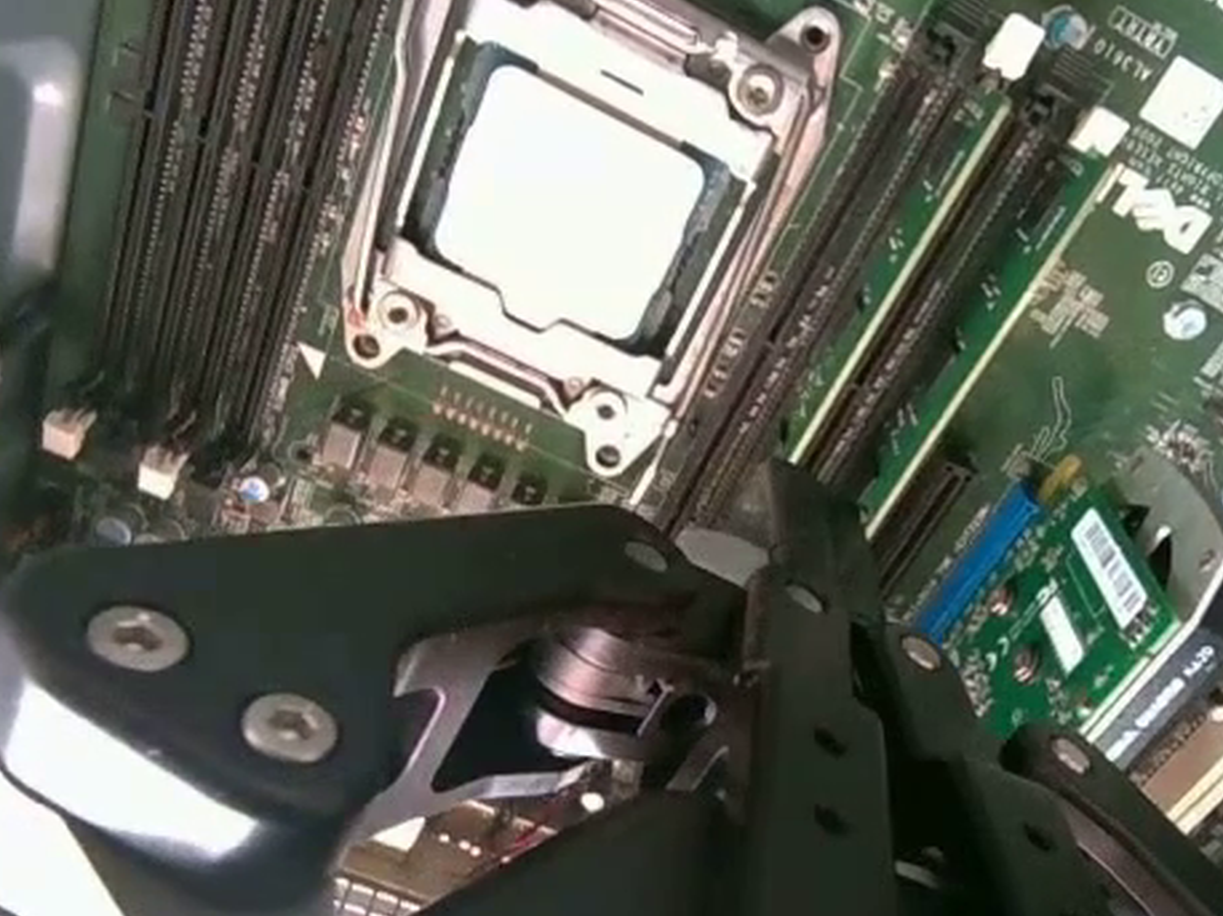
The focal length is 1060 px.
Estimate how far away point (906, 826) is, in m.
0.108
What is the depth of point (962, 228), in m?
0.204
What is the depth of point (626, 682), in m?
0.114
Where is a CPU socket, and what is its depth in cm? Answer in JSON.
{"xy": [588, 156], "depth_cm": 19.7}
